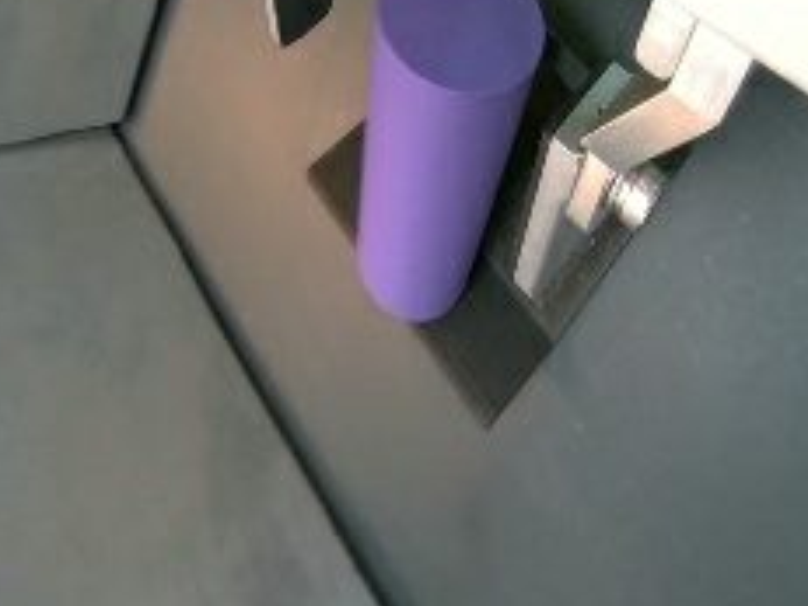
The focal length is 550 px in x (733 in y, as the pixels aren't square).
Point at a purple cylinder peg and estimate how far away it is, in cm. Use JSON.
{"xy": [459, 36], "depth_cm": 15.3}
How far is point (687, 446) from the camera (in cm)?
20.9
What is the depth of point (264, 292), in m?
0.332
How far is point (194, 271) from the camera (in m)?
0.368
